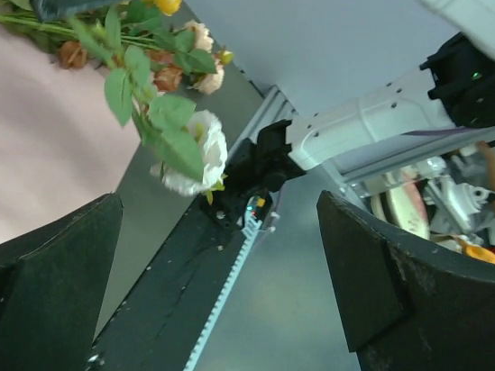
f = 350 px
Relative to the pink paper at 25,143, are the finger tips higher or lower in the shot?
lower
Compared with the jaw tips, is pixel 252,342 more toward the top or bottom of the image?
bottom
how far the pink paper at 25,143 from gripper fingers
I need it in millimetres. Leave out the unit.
352
